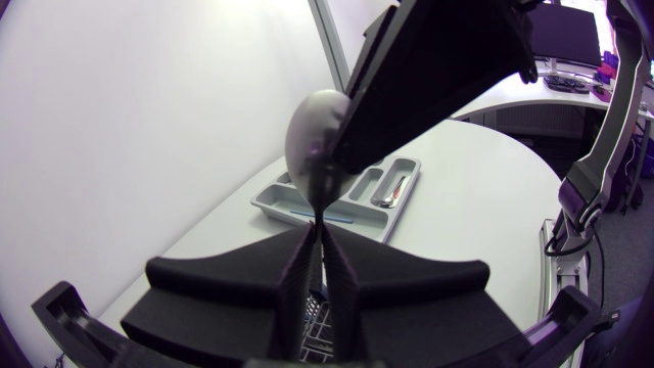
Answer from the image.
What distance separates the surface at (218,166) from the spoon at pixel (319,148)?
about 751 mm
What distance separates the surface at (454,117) from the surface at (400,310)?
about 931 mm
What distance separates the surface at (346,246) from the surface at (496,186)?
about 526 mm
What distance separates the surface at (295,73) from the surface at (373,228)?
about 812 mm
Estimate depth: the spoon at pixel (319,148).
about 84 mm
For this image, determine the depth of the surface at (400,310).
about 37 mm
